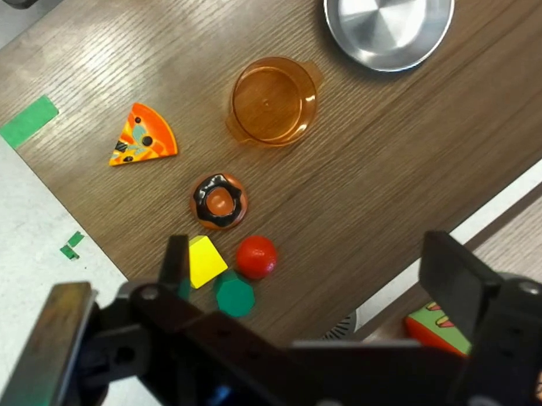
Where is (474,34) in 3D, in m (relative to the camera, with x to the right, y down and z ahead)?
(0.218, -0.183, 0.485)

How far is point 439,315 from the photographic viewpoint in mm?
336

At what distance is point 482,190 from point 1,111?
0.523 metres

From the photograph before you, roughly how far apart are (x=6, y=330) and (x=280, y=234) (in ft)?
3.221

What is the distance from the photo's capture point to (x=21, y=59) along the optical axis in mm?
397

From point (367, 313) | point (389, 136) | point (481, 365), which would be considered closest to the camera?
point (481, 365)

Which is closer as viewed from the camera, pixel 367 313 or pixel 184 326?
pixel 184 326

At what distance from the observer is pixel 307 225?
47.3cm

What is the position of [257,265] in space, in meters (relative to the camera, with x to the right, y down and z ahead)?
(-0.015, 0.063, 0.432)

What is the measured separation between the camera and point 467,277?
0.138m

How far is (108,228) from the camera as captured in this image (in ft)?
1.408

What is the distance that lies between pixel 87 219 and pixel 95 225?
0.011 m

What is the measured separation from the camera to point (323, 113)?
1.518 ft

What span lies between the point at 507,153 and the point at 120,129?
42.8cm

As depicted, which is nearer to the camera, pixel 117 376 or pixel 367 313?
pixel 117 376

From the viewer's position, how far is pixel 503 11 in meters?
0.487

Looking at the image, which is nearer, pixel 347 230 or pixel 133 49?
pixel 133 49

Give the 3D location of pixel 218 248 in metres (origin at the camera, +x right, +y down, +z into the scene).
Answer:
(-0.058, 0.049, 0.455)

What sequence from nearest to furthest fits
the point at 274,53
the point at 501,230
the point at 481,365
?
the point at 481,365 → the point at 501,230 → the point at 274,53

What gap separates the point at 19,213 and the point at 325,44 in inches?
37.14

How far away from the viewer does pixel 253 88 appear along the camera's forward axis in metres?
0.440

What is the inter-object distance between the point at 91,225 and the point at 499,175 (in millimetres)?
456

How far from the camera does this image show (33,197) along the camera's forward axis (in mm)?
1052
